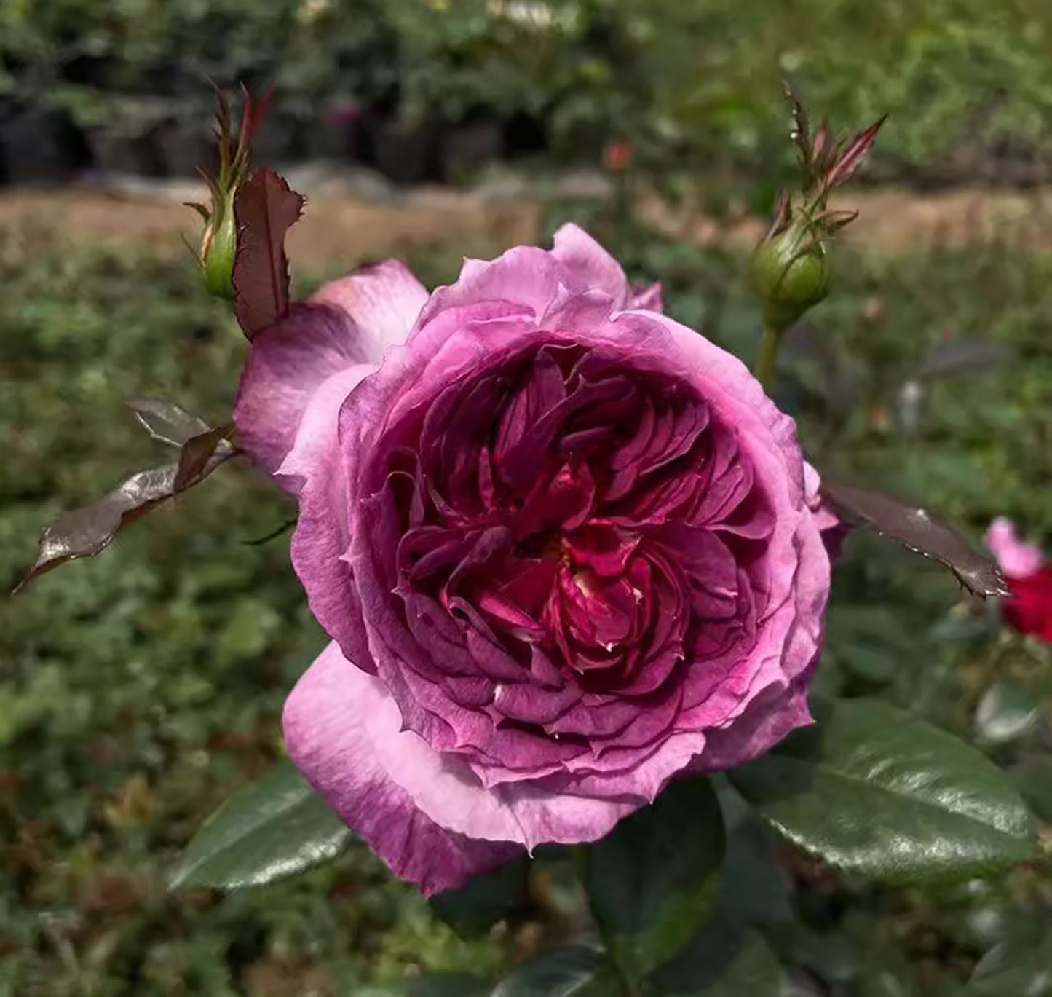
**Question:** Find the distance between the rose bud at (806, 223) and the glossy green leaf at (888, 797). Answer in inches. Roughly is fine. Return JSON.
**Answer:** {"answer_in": 4}

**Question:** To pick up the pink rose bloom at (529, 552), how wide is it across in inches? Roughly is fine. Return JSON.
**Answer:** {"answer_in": 3}

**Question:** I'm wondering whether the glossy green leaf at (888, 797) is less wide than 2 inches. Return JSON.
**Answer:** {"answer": true}

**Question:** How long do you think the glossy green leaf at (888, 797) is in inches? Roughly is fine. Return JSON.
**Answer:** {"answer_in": 2}

